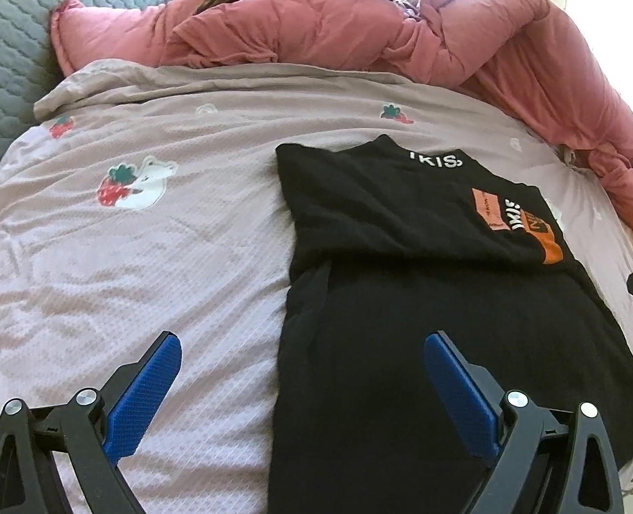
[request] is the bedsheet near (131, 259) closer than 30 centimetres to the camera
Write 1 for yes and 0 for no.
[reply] 1
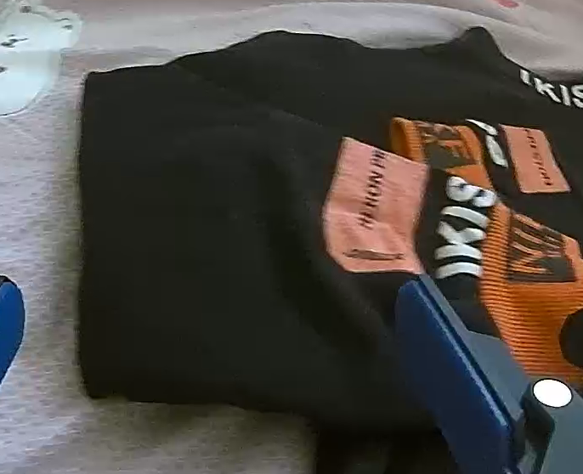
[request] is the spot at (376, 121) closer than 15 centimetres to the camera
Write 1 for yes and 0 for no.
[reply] 0
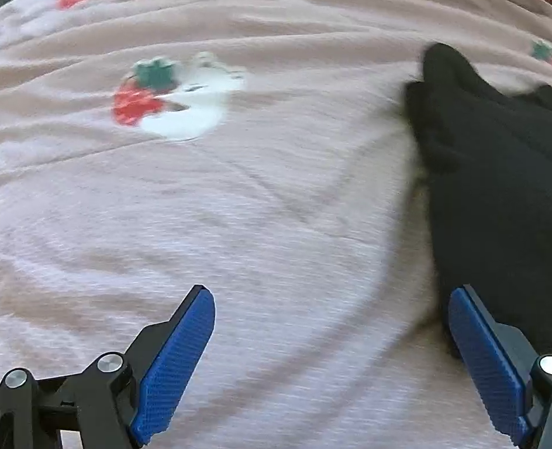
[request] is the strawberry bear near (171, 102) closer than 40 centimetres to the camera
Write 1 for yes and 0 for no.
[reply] 1
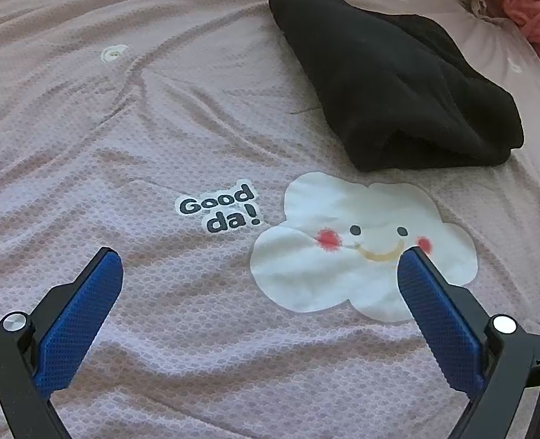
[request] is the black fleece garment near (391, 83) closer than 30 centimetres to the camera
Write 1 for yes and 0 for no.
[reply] 1
